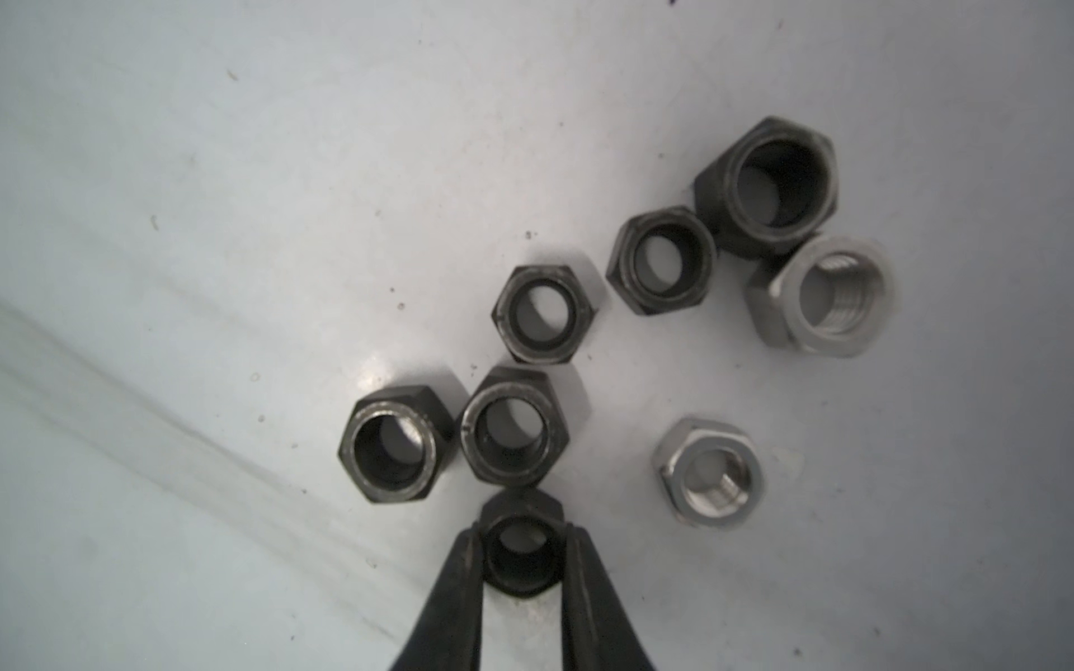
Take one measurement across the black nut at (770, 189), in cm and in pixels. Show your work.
Real size ~ 2.3 cm
Opposite edges: (732, 145), (809, 233)
Size in pixels = sqrt((809 - 732)**2 + (233 - 145)**2) = 117 px
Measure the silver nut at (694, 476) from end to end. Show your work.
Real size ~ 2.1 cm
Opposite edges: (662, 489), (754, 455)
Size in pixels = sqrt((754 - 662)**2 + (489 - 455)**2) = 98 px
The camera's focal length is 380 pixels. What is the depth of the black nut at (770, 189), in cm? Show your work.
Distance = focal length * real size / size in pixels = 380 * 2.3 / 117 = 7.5 cm
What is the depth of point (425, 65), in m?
0.089
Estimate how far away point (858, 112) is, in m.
0.085
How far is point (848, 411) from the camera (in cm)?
9.0
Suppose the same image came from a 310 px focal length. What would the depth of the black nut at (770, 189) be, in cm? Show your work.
Distance = focal length * real size / size in pixels = 310 * 2.3 / 117 = 6.1 cm
